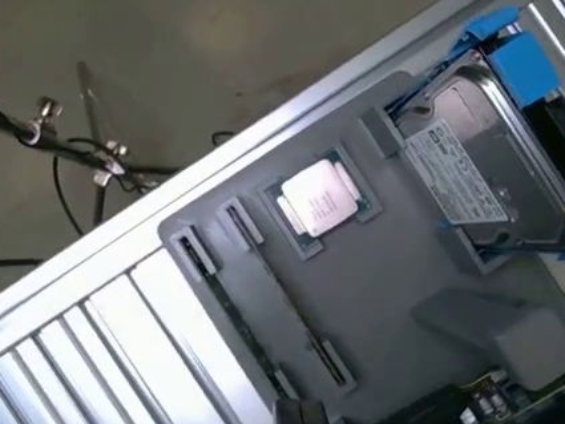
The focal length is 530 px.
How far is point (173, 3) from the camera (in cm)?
124.6
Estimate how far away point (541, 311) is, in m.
0.222
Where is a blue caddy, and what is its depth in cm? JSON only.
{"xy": [496, 168], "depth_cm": 24.5}
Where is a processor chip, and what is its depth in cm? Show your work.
Position in the image: (318, 198)
Opposite edges: (286, 218), (350, 179)
Span in the image = √((350 - 286)² + (218 - 179)²) = 75 px
Actual span ≈ 5.0 cm
Distance = focal length · actual span / span in the image = 530 · 5.0 / 75 = 35.3 cm
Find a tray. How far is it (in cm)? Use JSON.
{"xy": [390, 291], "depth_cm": 35.8}
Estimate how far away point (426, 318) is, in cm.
32.7
